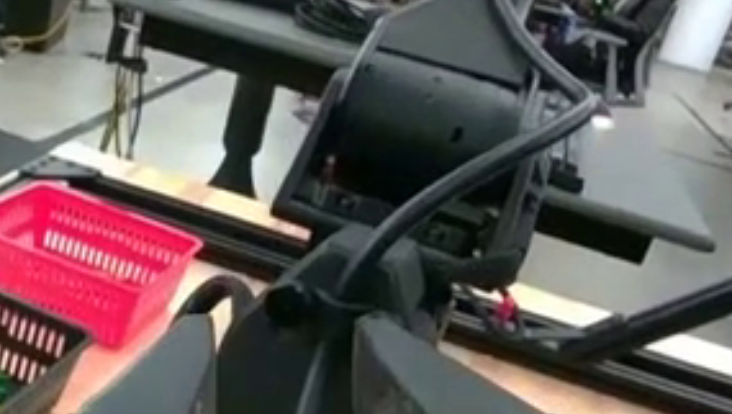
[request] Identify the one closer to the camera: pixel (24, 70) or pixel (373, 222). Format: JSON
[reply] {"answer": "pixel (373, 222)"}
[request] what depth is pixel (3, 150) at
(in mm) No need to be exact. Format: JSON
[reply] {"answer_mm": 2954}
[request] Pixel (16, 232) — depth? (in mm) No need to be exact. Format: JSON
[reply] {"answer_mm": 627}
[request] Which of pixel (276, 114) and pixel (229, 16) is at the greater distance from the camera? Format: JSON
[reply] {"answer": "pixel (276, 114)"}
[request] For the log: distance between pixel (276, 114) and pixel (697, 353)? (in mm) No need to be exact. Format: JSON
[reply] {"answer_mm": 2991}
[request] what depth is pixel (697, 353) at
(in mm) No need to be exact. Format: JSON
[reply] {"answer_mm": 832}
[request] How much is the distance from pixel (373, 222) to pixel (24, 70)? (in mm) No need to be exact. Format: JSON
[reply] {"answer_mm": 4030}
